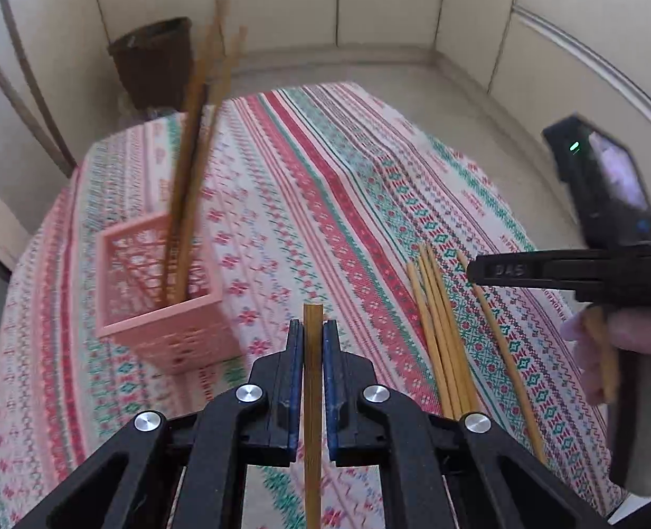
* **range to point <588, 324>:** 0.122 meters
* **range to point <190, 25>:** 0.677 meters
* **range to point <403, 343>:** 0.248 meters
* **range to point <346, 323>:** 0.257 meters
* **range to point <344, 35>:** 0.956 meters
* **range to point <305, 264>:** 0.286 meters
